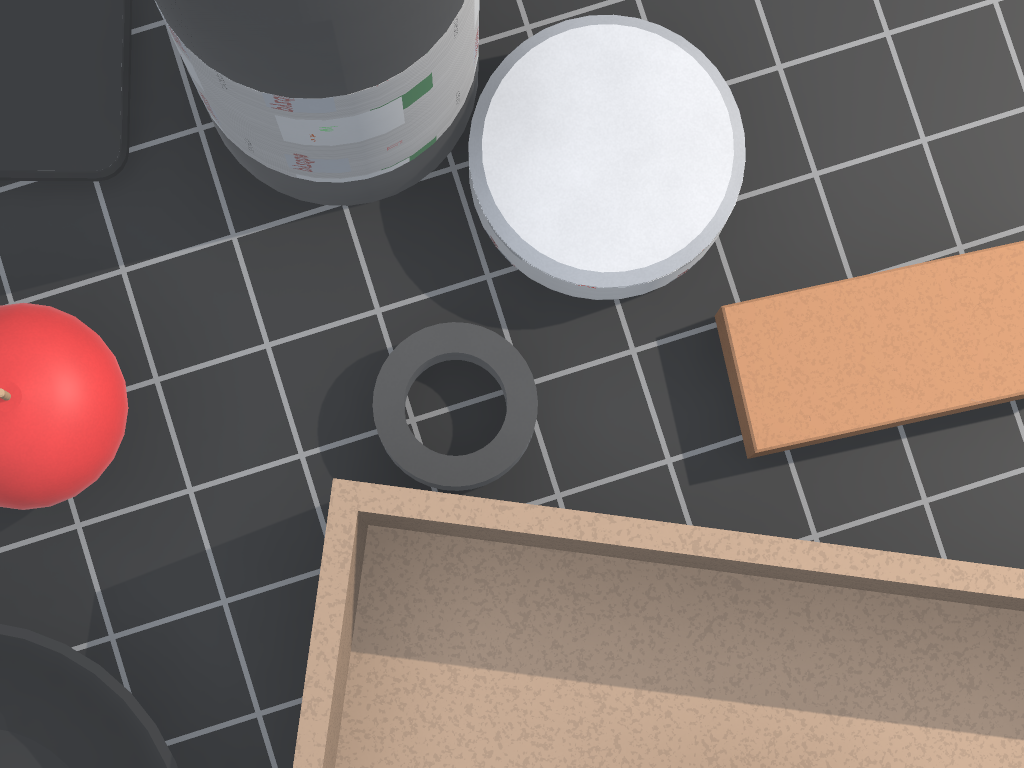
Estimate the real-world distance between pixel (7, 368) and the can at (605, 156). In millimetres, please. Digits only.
190
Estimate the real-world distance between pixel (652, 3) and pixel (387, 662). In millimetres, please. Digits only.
226
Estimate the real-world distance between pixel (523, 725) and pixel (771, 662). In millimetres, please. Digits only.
80
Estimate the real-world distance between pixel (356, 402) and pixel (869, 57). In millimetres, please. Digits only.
198
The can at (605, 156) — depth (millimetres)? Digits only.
789
